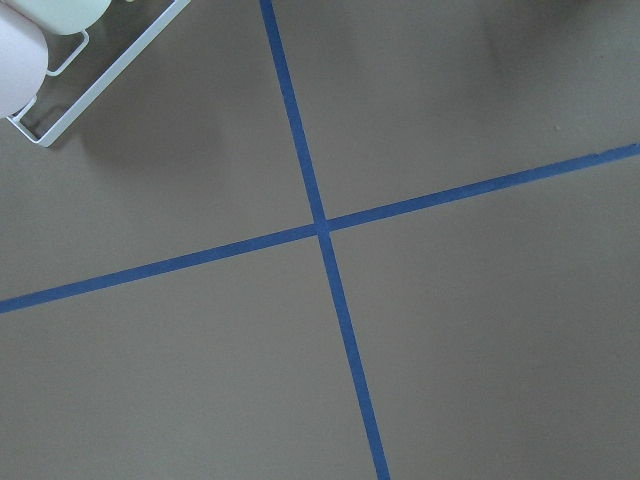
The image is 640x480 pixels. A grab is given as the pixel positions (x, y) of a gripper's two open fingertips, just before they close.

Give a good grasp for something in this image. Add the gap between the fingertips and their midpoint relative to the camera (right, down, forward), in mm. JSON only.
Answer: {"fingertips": [[80, 84], [99, 114]], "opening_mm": 31, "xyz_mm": [-194, -121, 392]}

